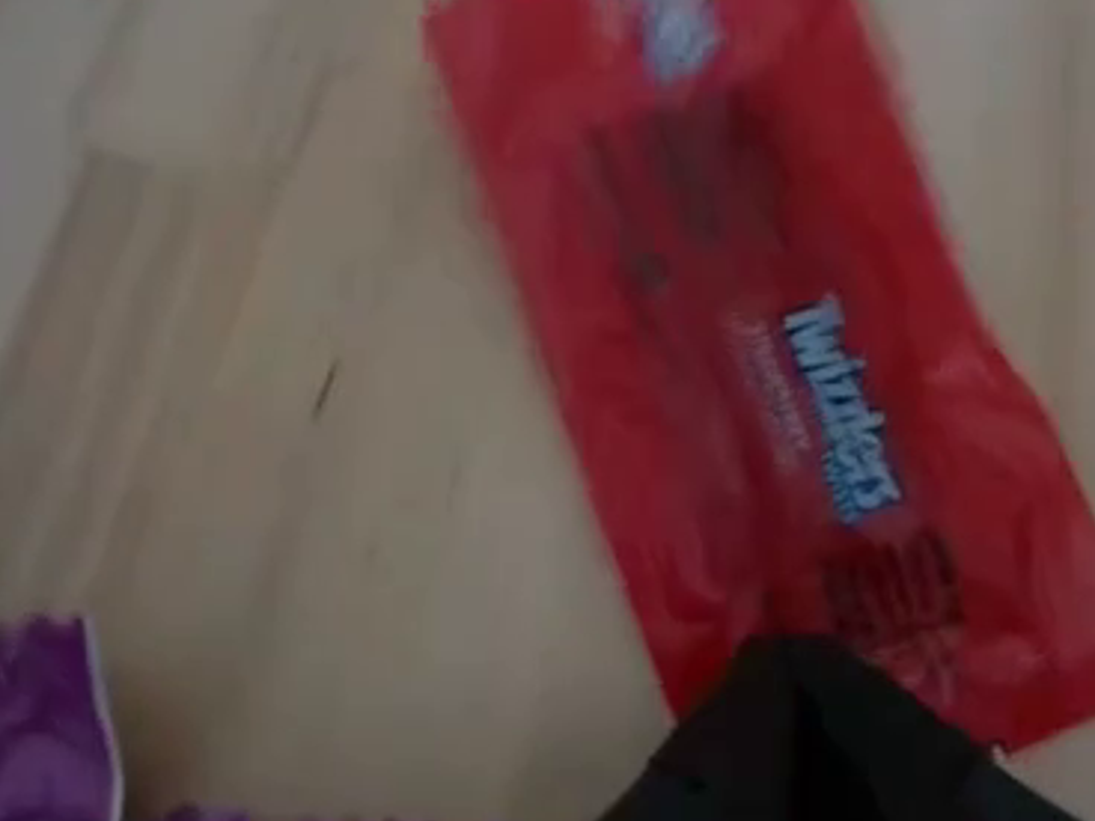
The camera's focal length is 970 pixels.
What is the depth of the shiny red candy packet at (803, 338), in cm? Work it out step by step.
Actual size ≈ 5.2 cm
Opposite edges: (565, 428), (961, 280)
Apparent size = √((961 - 565)² + (428 - 280)²) = 423 px
Distance from the camera = focal length · actual size / apparent size = 970 · 5.2 / 423 = 11.9 cm
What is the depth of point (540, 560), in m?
0.11
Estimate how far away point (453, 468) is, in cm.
11.4
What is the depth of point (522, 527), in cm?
11.3
